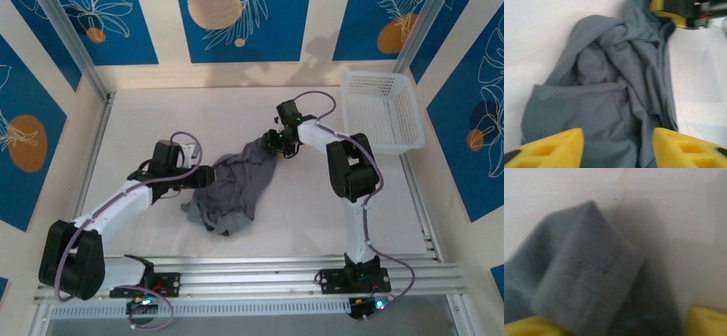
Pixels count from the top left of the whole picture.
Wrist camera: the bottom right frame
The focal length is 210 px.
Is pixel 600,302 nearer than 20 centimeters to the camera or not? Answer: Yes.
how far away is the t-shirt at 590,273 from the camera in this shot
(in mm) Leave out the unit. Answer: 71
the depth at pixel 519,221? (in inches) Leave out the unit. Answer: 5.4
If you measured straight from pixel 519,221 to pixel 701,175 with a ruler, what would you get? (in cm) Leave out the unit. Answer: 11.1
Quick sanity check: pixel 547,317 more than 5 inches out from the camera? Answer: No.
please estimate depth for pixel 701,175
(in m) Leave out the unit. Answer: 0.077
